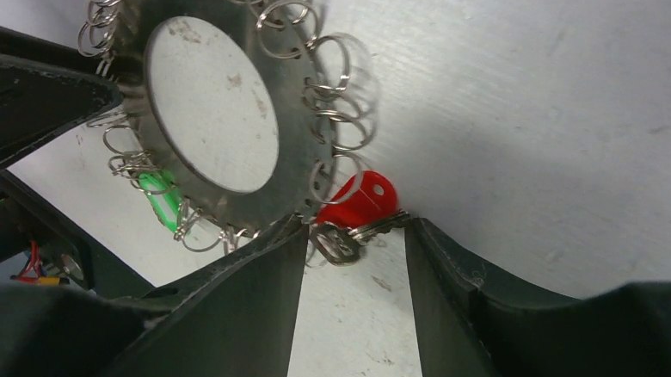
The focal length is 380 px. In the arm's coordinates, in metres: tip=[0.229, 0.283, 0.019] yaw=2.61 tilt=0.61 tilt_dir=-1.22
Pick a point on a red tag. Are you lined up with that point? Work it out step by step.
Red tag: pixel (371, 206)
Going straight down, the gripper lands at: (367, 207)
Offset right in the image: about 0.002 m
Offset up in the image: about 0.001 m
Image right, in the arm's axes = (cos(yaw), sin(yaw)) = (cos(2.61), sin(2.61)) = (-0.862, 0.507)
Image up, in the arm's axes = (-sin(yaw), cos(yaw)) = (-0.507, -0.862)
Move = offset right * image right + offset up * image up = 0.002 * (-0.862, 0.507) + 0.001 * (-0.507, -0.862) = (-0.002, 0.000) m
New position = tip + move = (0.229, 0.283) + (-0.002, 0.000) = (0.227, 0.283) m
Length of the move = sqrt((-0.002)^2 + 0.000^2) = 0.002 m
Lined up (within 0.02 m)? 0.002 < 0.02, so yes
